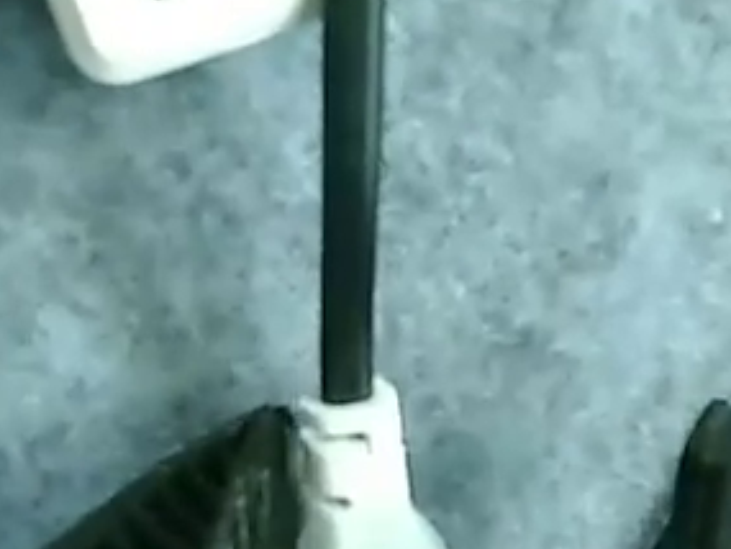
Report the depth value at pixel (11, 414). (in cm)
Approximately 12.1 centimeters.

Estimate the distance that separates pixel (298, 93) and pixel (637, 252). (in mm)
Approximately 43 millimeters.

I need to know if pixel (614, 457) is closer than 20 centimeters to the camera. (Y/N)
Y.

